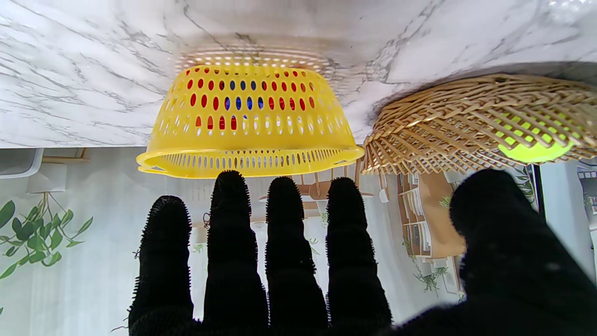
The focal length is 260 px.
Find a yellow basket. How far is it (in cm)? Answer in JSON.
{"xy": [252, 120], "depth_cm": 15.5}
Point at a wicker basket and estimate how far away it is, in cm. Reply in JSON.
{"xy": [442, 129], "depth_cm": 22.6}
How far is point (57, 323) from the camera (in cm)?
50.4
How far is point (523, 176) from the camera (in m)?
1.155
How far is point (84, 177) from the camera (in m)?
0.583
